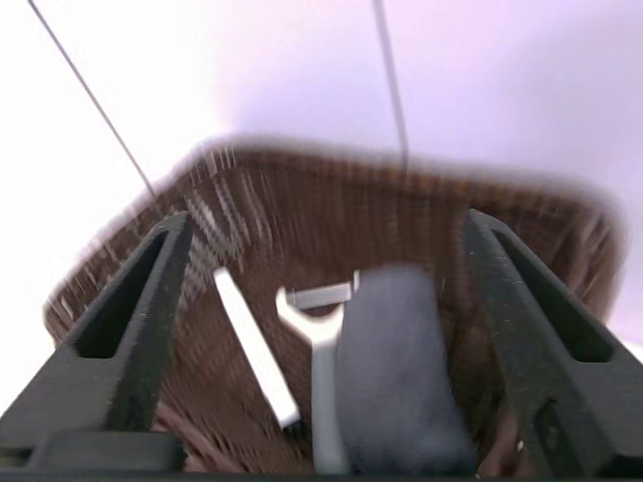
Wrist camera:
> What's the length of the vector from the spot at (280,292) to the white pen seen at (254,348) in centimetres? Digits only.
6.7
> Guess how far the white peeler seen at (318,322) is from the lens. Use centimetres. Digits only.
36.9
> For my depth test, please say which of the white pen seen at (254,348) and the spot at (74,173) is the farther object.
spot at (74,173)
> Am I right that the spot at (329,436) is closer to the camera than the spot at (71,237), or not?
Yes
> What's the distance to the spot at (280,292) from the camera position in centimetres? Digits only.
40.4
> Compute the depth of the spot at (573,381) in camera coordinates. Use centimetres. Digits only.
7.7
